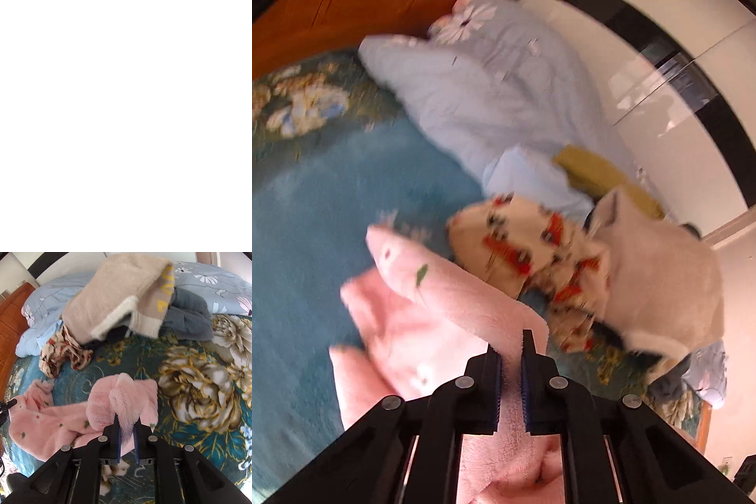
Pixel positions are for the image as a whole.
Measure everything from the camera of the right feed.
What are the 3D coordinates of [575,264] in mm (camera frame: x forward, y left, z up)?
(372, -115, -20)

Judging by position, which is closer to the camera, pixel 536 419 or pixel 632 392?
pixel 536 419

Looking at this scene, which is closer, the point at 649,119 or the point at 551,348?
the point at 551,348

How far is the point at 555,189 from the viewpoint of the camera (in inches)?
15.05

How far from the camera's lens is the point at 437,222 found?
1.209ft

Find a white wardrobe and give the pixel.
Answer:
(678, 96)

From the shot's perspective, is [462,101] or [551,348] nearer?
[551,348]

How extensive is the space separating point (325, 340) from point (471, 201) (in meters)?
0.33

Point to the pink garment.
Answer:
[442,294]

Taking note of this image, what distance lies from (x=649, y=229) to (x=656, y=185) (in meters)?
1.27

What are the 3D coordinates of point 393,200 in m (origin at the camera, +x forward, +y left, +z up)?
(0.346, 0.175, 0.085)

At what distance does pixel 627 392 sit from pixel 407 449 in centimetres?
51.9

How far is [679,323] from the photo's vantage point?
361mm

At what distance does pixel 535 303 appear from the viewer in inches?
15.38

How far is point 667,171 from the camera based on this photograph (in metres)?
1.25

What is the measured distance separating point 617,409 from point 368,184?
410 mm

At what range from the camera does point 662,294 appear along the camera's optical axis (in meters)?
0.37

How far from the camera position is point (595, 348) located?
1.350 ft

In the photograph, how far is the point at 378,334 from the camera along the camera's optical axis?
217 millimetres
